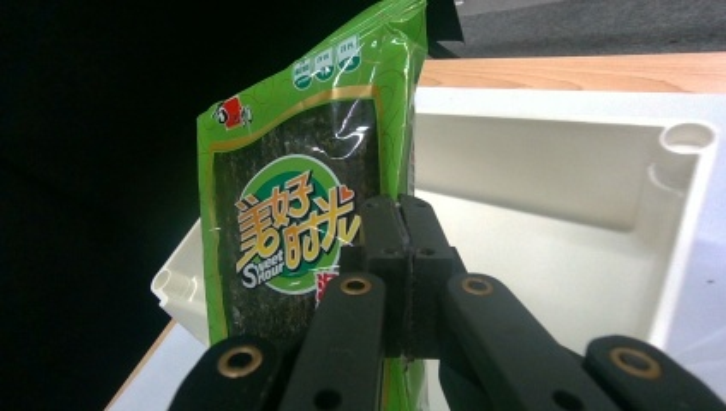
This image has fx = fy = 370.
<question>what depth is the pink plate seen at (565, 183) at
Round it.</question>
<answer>This image doesn't seem to have a pink plate in it.</answer>
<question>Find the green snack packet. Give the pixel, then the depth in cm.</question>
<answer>(295, 213), 14 cm</answer>
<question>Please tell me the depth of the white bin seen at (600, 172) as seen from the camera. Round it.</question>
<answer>Around 20 cm.</answer>
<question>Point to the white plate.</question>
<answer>I can't answer that: there isn't a white plate in the photo.</answer>
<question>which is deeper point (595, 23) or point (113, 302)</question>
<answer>Point (595, 23).</answer>
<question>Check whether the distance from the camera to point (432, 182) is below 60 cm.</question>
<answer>Yes.</answer>
